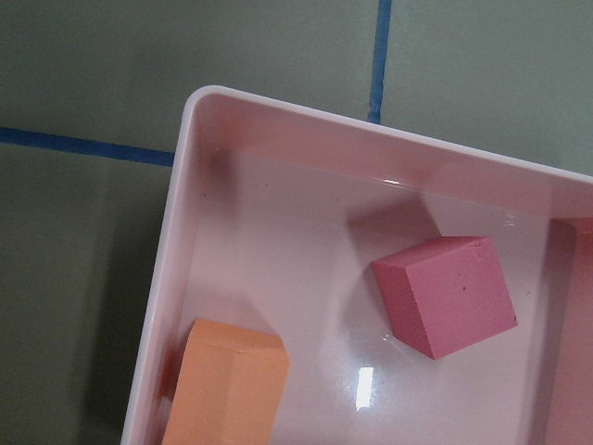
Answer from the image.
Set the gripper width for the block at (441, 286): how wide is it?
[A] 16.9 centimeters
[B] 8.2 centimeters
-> [B] 8.2 centimeters
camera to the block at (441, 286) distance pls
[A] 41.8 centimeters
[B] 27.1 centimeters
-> [B] 27.1 centimeters
